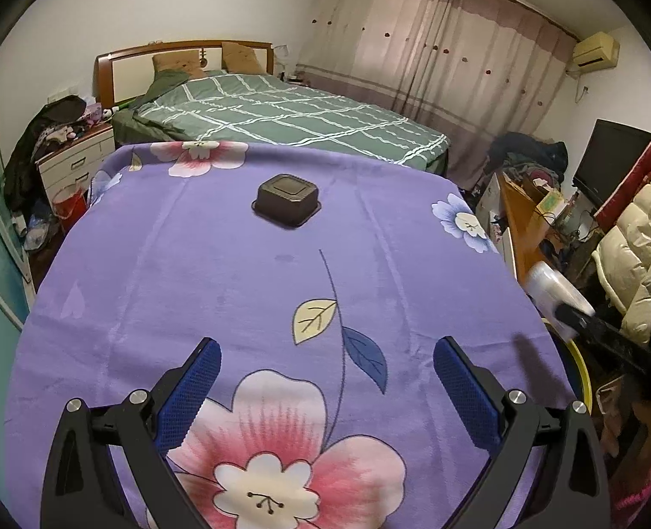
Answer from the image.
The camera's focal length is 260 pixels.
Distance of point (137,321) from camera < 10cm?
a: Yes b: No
b: No
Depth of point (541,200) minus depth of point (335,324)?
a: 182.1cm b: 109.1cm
b: 109.1cm
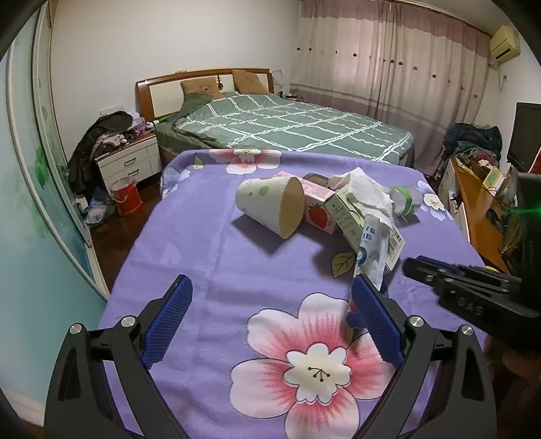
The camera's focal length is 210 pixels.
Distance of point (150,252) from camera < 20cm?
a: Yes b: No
b: No
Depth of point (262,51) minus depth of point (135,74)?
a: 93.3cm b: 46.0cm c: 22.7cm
a: 93.3cm
